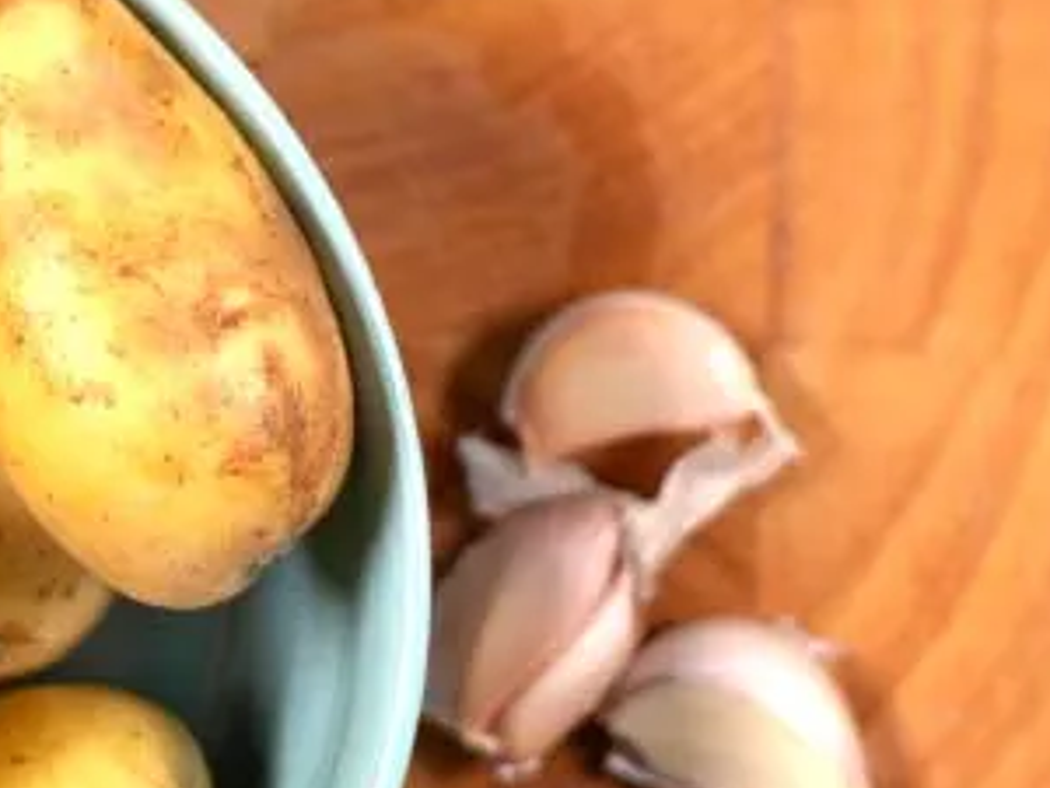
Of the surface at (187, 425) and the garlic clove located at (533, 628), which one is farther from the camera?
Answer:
The garlic clove located at (533, 628).
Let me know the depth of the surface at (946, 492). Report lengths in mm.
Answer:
656 mm.
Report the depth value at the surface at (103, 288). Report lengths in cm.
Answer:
55.3 cm.
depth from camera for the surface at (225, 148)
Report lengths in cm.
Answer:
56.8 cm.
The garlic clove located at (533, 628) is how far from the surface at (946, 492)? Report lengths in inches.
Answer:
2.3 in.
